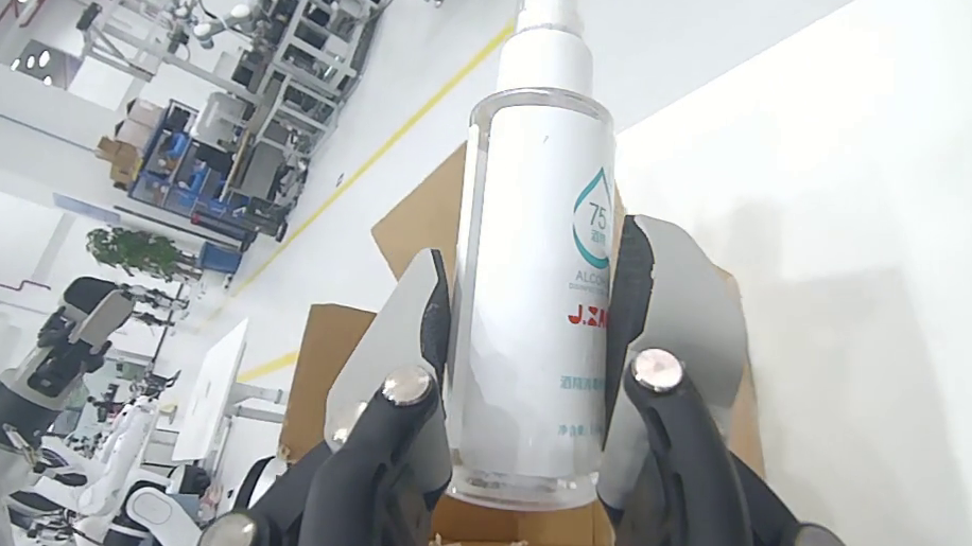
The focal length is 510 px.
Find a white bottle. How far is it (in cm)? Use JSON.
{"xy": [535, 235], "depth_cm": 11.1}
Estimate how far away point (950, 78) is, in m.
0.368
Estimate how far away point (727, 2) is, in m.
1.484
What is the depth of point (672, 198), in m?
0.562
